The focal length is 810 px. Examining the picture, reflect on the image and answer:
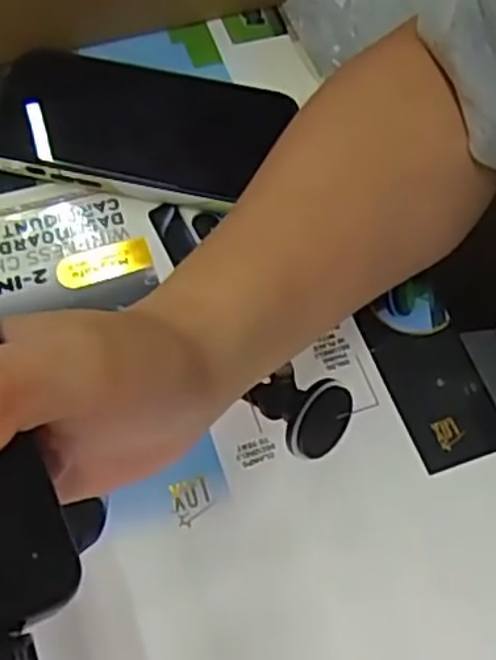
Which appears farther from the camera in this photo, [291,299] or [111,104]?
[111,104]

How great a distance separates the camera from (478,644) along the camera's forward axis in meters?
0.300

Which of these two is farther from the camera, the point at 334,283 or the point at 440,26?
the point at 440,26

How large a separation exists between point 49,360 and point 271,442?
157mm

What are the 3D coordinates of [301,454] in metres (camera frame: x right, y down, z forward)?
(0.022, 0.050, 0.329)

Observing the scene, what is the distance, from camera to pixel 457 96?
0.327m

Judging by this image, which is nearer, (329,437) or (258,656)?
(258,656)

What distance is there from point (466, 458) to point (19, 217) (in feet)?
0.767

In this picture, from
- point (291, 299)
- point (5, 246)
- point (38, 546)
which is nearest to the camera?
point (38, 546)

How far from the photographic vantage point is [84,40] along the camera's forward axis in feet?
1.443

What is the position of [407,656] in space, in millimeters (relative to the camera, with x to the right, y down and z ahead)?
(58, 118, 299)

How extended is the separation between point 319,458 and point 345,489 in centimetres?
1.6

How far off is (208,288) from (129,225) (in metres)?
0.140

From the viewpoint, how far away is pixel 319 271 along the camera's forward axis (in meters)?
0.285

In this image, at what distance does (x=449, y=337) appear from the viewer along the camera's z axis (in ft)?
1.174

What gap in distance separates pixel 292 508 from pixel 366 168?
0.443ft

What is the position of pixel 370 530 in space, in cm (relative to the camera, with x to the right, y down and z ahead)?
(4.8, 7.8, 31.7)

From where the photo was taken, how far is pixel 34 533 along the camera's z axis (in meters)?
0.179

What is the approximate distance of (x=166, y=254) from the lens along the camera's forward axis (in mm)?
379

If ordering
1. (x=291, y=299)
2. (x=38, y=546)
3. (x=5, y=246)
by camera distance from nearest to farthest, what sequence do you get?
1. (x=38, y=546)
2. (x=291, y=299)
3. (x=5, y=246)

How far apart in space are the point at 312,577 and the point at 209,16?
1.019 ft

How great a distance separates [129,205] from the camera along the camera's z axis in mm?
391

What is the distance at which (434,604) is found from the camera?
0.307m
